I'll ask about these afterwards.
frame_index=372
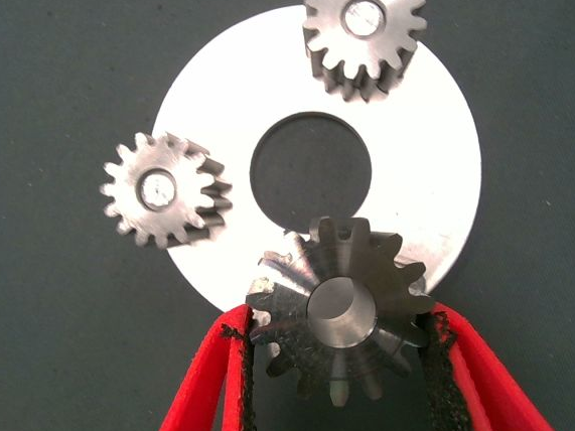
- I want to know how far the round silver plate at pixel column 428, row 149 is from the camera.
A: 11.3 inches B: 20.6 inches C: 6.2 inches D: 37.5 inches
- C
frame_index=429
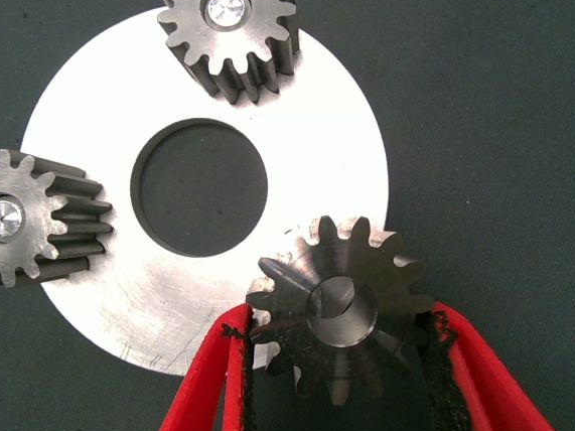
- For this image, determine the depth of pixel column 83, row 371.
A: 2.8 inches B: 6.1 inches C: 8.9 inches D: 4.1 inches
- B
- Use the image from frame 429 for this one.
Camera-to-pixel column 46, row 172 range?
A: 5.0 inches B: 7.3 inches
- A
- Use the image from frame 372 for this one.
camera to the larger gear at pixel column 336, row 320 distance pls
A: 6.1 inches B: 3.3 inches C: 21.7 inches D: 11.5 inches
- B
